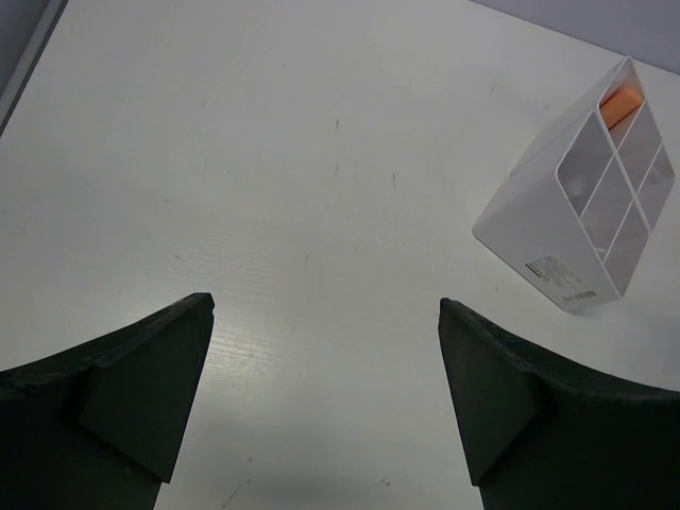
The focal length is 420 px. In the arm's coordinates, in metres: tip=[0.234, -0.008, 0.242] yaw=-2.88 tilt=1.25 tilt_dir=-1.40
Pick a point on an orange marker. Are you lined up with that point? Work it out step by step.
Orange marker: at (627, 98)
Where the gripper would land if lowered straight down: (265, 367)
Error right in the picture ≈ 0.337 m
Error up in the picture ≈ 0.264 m
Picture right, in the arm's axes = (cos(yaw), sin(yaw)) = (cos(-2.88), sin(-2.88)) = (-0.966, -0.259)
Picture up, in the arm's axes = (-sin(yaw), cos(yaw)) = (0.259, -0.966)
Move = error right * picture right + error up * picture up = 0.337 * (-0.966, -0.259) + 0.264 * (0.259, -0.966) = (-0.257, -0.342) m
New position = tip + move = (0.234, -0.008) + (-0.257, -0.342) = (-0.023, -0.350) m
Distance to move = sqrt((-0.257)^2 + (-0.342)^2) = 0.428 m
Lined up (within 0.02 m)? 0.428 >= 0.02, so no
